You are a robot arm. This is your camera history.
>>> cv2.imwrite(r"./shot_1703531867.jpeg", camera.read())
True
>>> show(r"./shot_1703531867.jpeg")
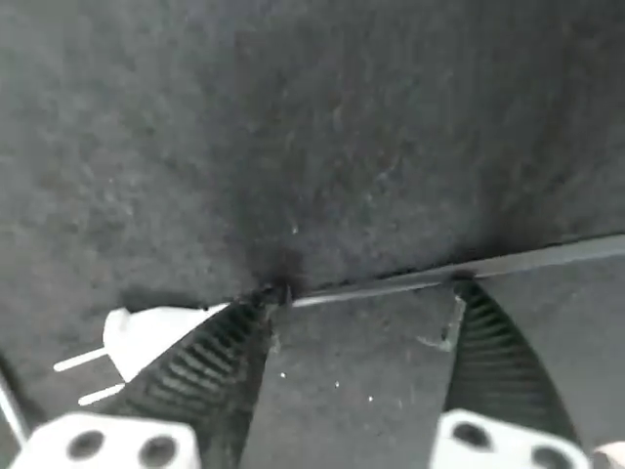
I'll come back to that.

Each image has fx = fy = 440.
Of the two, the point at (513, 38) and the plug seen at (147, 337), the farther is the plug seen at (147, 337).
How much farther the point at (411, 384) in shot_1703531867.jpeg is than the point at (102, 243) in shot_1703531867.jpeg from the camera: 5.2 centimeters.
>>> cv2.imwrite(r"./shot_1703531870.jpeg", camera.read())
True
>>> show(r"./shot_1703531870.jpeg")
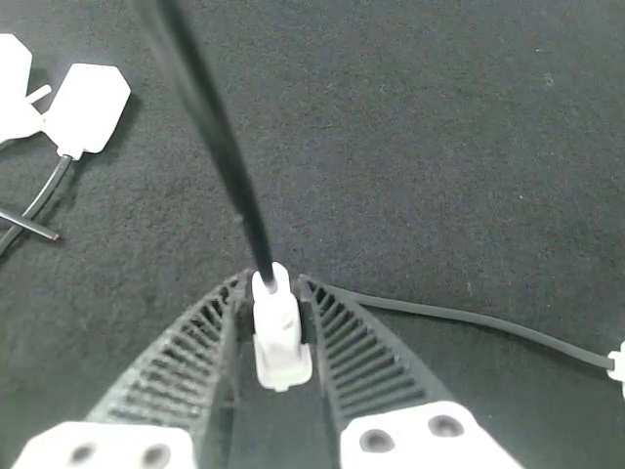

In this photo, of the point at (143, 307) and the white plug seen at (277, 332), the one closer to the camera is the white plug seen at (277, 332).
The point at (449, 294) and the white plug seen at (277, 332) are 11.8 centimeters apart.
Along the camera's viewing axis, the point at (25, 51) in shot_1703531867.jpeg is 7.1 centimeters out.
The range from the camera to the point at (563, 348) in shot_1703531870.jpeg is 19.5 centimeters.
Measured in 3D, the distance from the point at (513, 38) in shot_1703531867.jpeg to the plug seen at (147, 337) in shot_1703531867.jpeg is 10.9 centimeters.
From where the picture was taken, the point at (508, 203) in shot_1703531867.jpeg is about 10.6 centimeters away.
